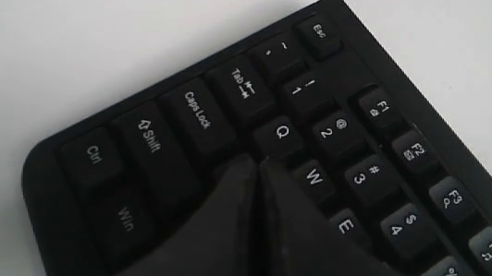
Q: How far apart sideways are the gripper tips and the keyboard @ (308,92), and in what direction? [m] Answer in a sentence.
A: I need to move sideways to line up with the keyboard @ (308,92), and the move is 0.020 m right.
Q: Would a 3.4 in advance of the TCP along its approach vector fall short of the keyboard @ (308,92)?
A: No.
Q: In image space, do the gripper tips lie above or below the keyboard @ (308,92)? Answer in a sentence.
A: The gripper tips appear below the keyboard @ (308,92) in the 2D image.
